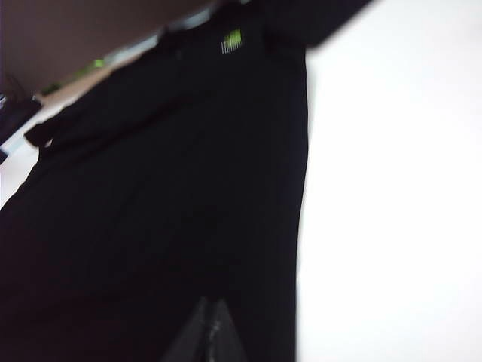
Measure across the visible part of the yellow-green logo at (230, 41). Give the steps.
Physical size: about 3.2 cm
Edges: (221, 45), (241, 37)
Size in the image = sqrt((241 - 221)^2 + (45 - 37)^2) = 22 px
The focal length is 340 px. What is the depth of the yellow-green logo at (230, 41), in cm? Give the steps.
Depth = focal length * physical size / size in the image = 340 * 3.2 / 22 = 49.5 cm
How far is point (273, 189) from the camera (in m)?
0.264
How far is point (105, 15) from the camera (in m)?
0.736
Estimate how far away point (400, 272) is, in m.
0.180
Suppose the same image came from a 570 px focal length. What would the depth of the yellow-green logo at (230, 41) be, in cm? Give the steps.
Depth = focal length * physical size / size in the image = 570 * 3.2 / 22 = 82.9 cm
